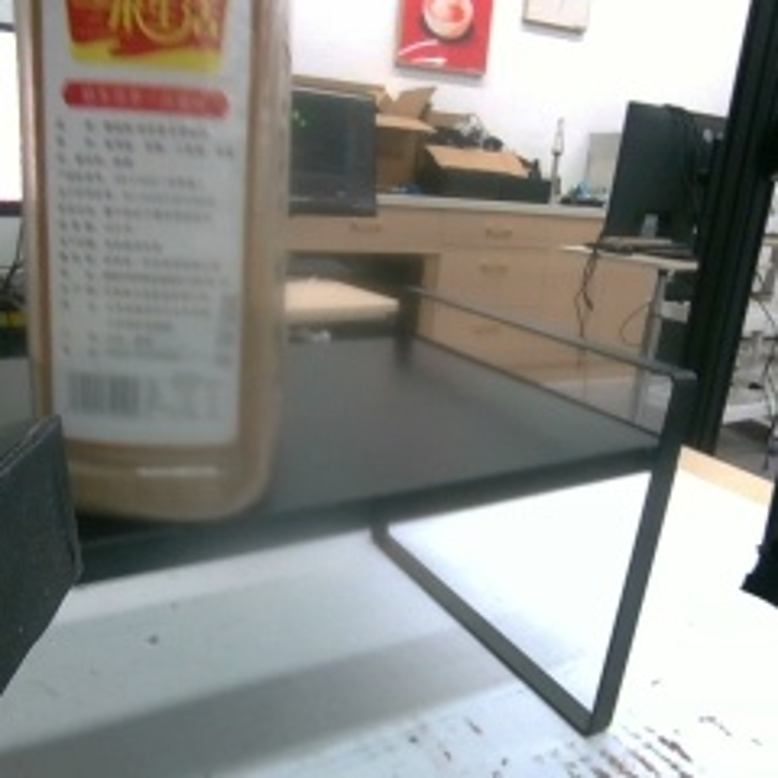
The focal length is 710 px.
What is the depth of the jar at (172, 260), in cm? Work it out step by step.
Real span: about 6.5 cm
Opposite edges: (37, 260), (283, 260)
Apparent span = 283 - 37 = 246 px
Distance from the camera = focal length * real span / apparent span = 710 * 6.5 / 246 = 18.8 cm
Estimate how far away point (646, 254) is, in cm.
204.6
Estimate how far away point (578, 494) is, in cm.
60.2
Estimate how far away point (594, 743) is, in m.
0.33
